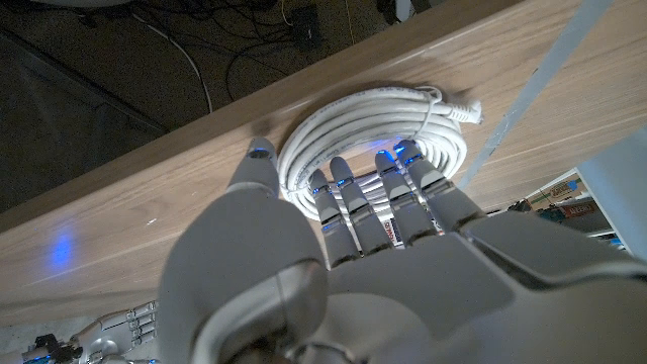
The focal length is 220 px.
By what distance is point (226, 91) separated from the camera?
1125 mm

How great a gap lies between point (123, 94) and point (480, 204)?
145.0 cm

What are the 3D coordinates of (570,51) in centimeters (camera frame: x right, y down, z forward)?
(16.0, -8.5, 14.6)

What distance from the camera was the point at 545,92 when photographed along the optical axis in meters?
0.180

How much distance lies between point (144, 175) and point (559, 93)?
1.112 feet

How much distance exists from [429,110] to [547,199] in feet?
6.832

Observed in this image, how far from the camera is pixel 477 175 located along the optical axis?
33.1 centimetres

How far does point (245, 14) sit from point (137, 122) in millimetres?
757

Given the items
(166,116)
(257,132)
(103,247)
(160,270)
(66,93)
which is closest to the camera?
(257,132)

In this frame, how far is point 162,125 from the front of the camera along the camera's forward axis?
48.09 inches

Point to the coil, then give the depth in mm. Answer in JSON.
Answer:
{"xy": [374, 101], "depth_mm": 137}

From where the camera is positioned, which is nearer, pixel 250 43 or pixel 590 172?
pixel 250 43

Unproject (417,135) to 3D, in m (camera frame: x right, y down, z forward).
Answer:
(0.059, -0.034, 0.144)

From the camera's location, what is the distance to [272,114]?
14.4cm

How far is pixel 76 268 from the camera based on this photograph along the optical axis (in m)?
0.328

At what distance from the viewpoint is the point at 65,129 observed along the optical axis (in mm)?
885

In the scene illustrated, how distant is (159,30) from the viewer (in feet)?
2.760

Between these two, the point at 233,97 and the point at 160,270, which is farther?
the point at 233,97
